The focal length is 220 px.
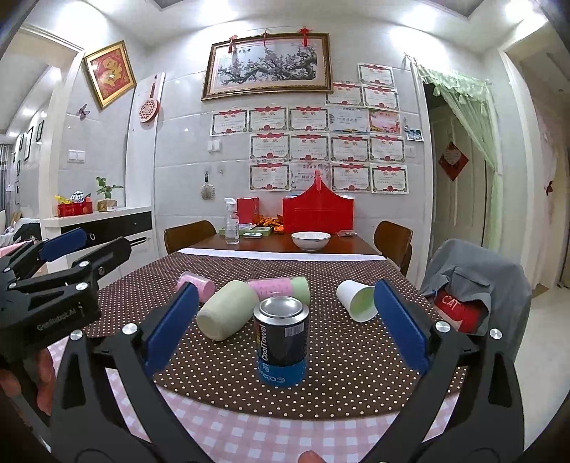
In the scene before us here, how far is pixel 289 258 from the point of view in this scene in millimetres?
783

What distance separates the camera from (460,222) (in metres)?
1.715

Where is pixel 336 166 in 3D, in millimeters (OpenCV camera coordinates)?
(331, -353, 1394)

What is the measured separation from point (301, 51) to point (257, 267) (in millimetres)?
1551

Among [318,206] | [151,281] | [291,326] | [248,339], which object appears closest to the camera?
[291,326]

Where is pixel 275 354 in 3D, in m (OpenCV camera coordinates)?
(-0.012, 0.150, 0.214)

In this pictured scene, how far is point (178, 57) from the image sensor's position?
1.376 meters

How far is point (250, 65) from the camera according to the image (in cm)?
134.0

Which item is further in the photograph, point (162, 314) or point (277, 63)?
point (277, 63)

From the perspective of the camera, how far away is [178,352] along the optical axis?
10.51 inches

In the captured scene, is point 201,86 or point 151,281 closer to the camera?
point 151,281

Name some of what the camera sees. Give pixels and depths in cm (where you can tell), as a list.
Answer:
- pink-and-green tube (280,289): 41.1 cm
- grey jacket (474,281)
- pink cup (198,282)
- white paper cup (358,299): 37.4 cm
- brown polka-dot tablecloth (331,342): 31.9 cm
- upright can (281,342): 21.1 cm

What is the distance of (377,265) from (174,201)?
147.2cm

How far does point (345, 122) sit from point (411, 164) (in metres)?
0.548

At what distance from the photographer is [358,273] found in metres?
0.616

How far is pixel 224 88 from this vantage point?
138.3 centimetres

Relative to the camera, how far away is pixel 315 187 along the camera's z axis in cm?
121.7

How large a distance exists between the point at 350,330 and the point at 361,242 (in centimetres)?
72.8
